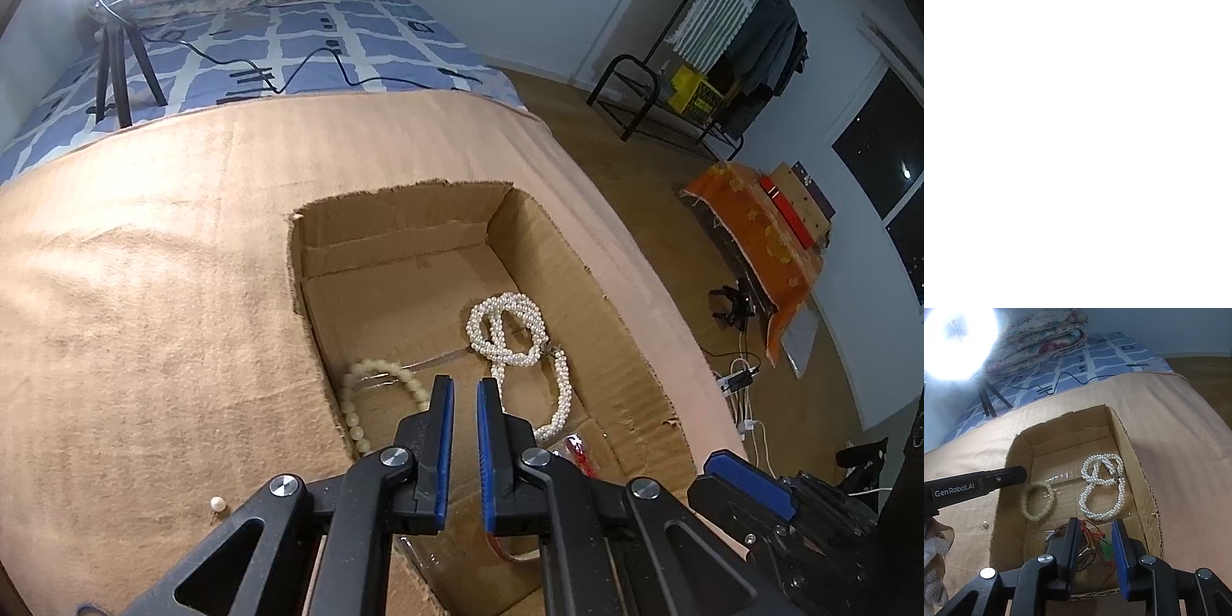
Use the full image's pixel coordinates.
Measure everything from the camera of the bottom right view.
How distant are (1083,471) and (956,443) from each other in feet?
1.765

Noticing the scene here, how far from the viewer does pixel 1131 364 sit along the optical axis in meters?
0.590

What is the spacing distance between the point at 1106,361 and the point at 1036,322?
50.2 centimetres

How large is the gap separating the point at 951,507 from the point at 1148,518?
1.333 ft

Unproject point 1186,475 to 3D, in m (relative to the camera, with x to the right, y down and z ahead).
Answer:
(0.153, 0.018, 0.235)

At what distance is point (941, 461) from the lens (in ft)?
1.767

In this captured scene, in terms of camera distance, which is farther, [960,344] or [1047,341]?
[1047,341]

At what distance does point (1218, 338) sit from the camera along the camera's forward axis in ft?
3.674

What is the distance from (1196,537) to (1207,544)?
0.68 inches

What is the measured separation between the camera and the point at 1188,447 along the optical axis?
0.266m

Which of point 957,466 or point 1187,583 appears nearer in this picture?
point 1187,583

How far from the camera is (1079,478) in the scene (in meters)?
0.285

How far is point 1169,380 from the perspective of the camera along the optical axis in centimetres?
43.7

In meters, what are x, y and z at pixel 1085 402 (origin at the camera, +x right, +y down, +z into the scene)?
(0.018, -0.145, 0.450)

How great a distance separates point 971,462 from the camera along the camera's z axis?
446mm

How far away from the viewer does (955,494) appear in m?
0.108

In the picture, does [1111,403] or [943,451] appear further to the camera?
[943,451]
